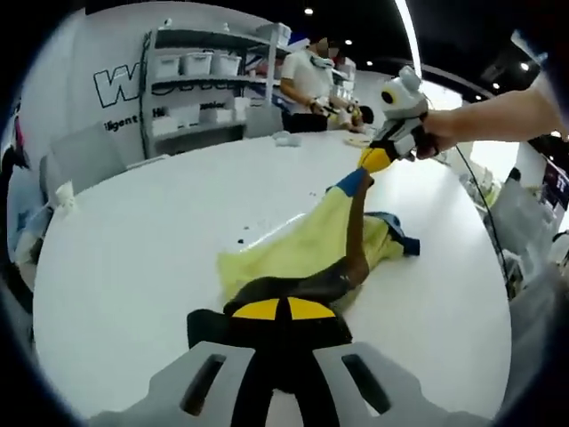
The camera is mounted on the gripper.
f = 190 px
**Question:** What distance separates the white table near (133, 258) from the camera in centimeters?
**Answer:** 21.9 cm.

**Question:** Which sits closer to the camera, the standing person near (307, 85) or the spot at pixel (428, 189), in this frame?
**Answer:** The spot at pixel (428, 189).

**Question:** How far apart are the white table near (133, 258) and the spot at pixel (425, 116) in real space, point to point in centimeters?
**Answer:** 50.7 cm.

